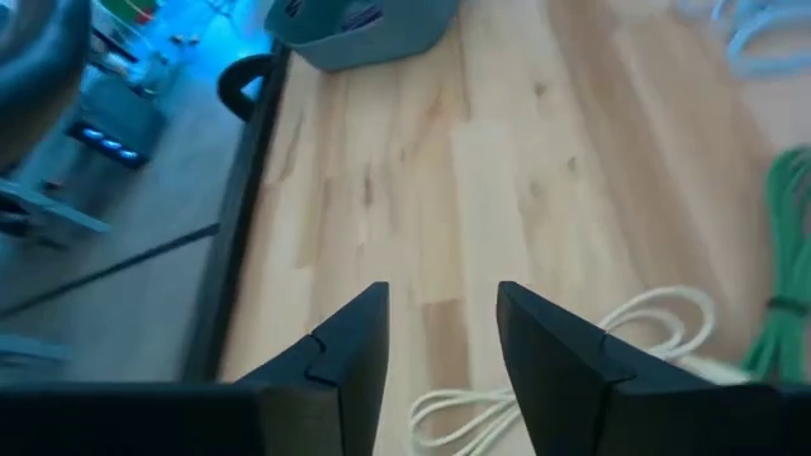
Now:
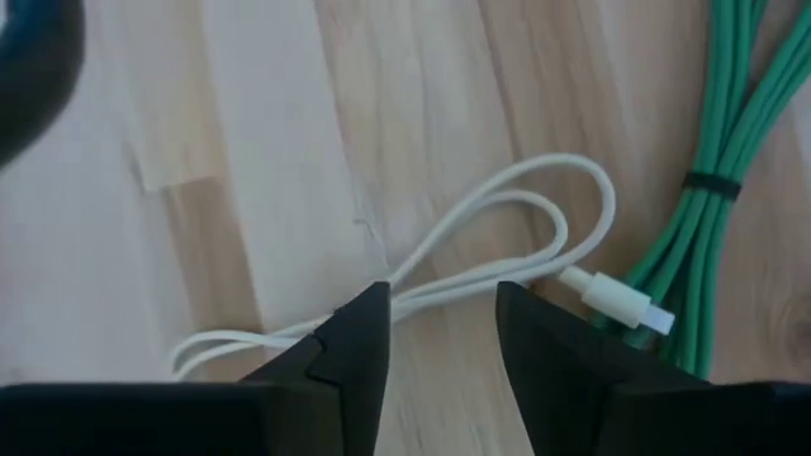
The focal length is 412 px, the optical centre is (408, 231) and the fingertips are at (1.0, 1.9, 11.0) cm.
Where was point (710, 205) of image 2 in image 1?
[785, 319]
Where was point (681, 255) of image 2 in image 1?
[770, 350]
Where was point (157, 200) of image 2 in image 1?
[418, 312]
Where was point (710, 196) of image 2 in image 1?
[784, 313]
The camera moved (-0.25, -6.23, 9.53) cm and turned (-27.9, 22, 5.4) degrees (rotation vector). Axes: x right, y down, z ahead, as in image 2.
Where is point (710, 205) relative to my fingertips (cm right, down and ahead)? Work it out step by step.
Same point in image 1: (785, 319)
Lens distortion: small
With the camera's turn undone = (785, 319) rotated by (27.9, -22, -5.4) degrees = (564, 92)
Disparity in x = 564 - 710 = -146 px
Pixels from centre = 564 - 408 = 156 px
Depth = (focal length × move right - pixels from centre × move ahead) / disparity = (412 × (-0.25) - 156 × 9.53) / (-146) = (-103 - 1486.68) / (-146) = -1589.68 / (-146) = 10.9 cm
Right of the camera = (x - centre x) × depth / focal length = (710 - 408) × 10.9 / 412 = 8.0 cm
Down from the camera = (y - centre y) × depth / focal length = (205 - 231) × 10.9 / 412 = -0.7 cm
From the fingertips = (right, down, depth) - fingertips = (8.0, -0.7, 10.9) - (1.0, 1.9, 11.0) = (7.0, -2.6, -0.1) cm
Would the fingertips close on that exact spot? no
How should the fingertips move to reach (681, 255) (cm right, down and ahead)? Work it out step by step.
Same point in image 1: (770, 350)
Lens distortion: small
With the camera's turn undone = (770, 350) rotated by (27.9, -22, -5.4) degrees = (550, 118)
Disparity in y = 118 - 255 = -137 px
Pixels from centre = 118 - 231 = -113 px
Depth = (focal length × move down - pixels from centre × move ahead) / disparity = (412 × (-6.23) - (-113) × 9.53) / (-137) = (-2566.76 - (-1076.89)) / (-137) = -1489.87 / (-137) = 10.9 cm
Right of the camera = (x - centre x) × depth / focal length = (681 - 408) × 10.9 / 412 = 7.2 cm
Down from the camera = (y - centre y) × depth / focal length = (255 - 231) × 10.9 / 412 = 0.6 cm
From the fingertips = (right, down, depth) - fingertips = (7.2, 0.6, 10.9) - (1.0, 1.9, 11.0) = (6.2, -1.3, -0.1) cm
Would the fingertips close on that exact spot? no
